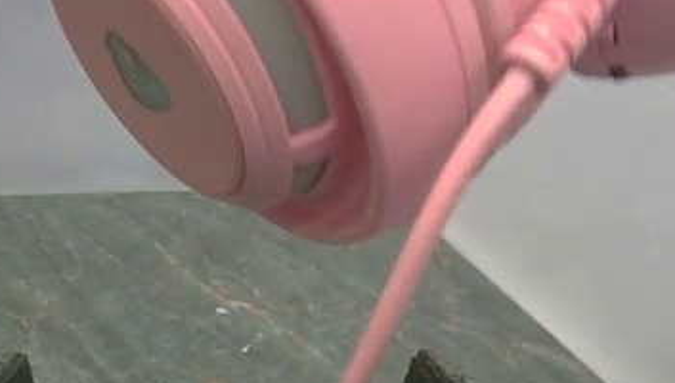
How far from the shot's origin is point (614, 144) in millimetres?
799

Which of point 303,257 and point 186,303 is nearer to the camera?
point 186,303

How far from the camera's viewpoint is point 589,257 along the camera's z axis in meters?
0.81

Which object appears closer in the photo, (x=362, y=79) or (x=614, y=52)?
(x=362, y=79)

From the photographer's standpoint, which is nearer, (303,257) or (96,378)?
(96,378)

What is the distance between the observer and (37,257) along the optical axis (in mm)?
646

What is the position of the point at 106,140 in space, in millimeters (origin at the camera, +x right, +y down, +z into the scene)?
(-237, -52, 829)

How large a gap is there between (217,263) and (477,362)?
242mm

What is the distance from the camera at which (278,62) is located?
122 mm

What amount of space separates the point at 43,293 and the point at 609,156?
52.2 centimetres

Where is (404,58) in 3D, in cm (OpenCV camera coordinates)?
(0.9, -1.8, 11.8)

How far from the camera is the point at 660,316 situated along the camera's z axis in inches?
29.95

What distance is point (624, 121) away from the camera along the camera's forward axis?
0.79 meters

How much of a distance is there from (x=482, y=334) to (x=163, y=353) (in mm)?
316

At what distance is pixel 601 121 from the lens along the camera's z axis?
0.81 m

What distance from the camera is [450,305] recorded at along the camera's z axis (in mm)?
796

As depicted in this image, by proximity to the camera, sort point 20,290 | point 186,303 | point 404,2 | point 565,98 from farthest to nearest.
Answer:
point 565,98, point 186,303, point 20,290, point 404,2

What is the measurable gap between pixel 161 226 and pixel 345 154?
637 mm

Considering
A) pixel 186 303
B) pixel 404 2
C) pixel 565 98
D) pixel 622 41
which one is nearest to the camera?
pixel 404 2

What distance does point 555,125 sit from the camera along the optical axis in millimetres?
846

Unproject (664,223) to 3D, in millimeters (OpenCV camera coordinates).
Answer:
(280, 30, 760)

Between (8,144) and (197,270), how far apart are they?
0.23m
